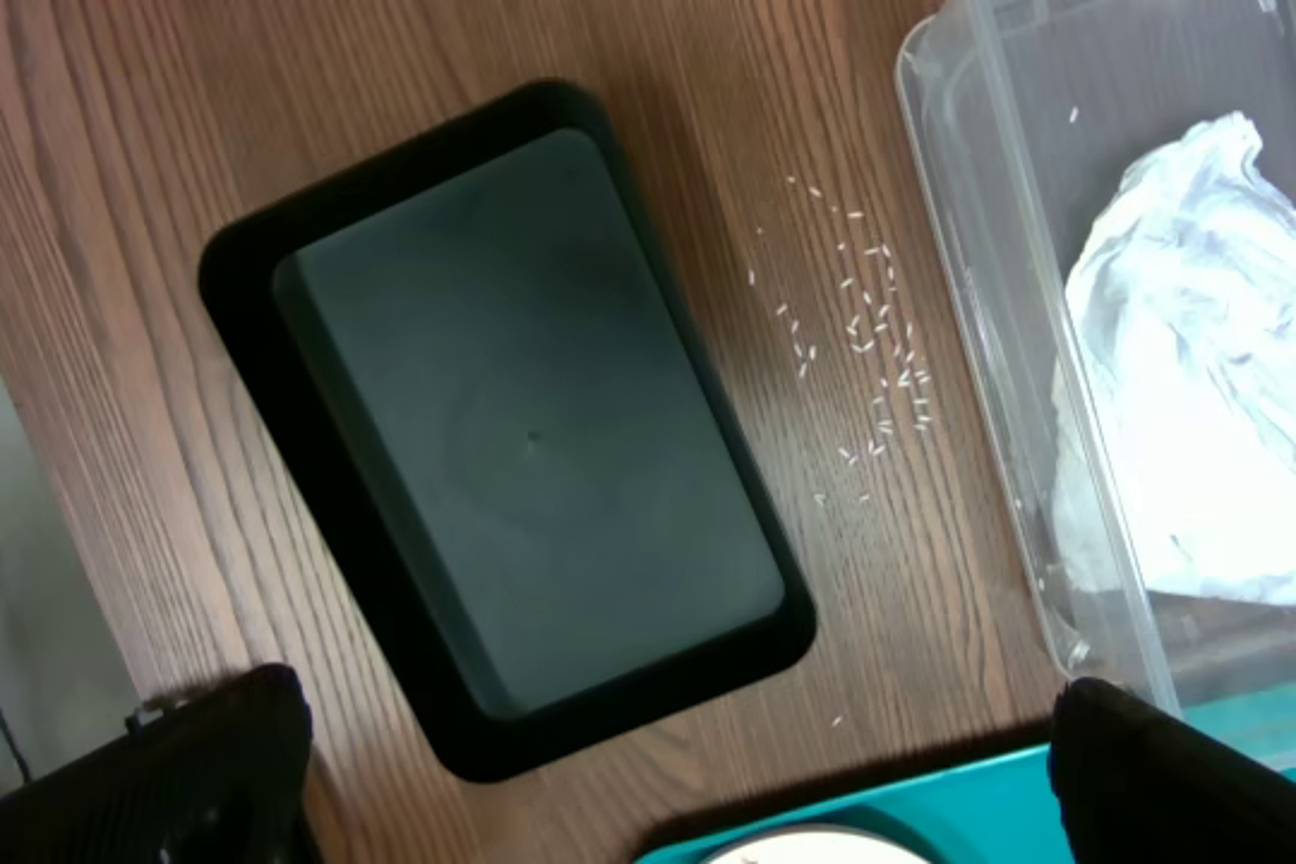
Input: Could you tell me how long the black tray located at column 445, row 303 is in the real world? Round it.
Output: roughly 28 cm
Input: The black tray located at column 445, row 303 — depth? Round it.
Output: roughly 36 cm
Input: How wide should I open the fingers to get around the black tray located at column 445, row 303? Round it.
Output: roughly 19 cm
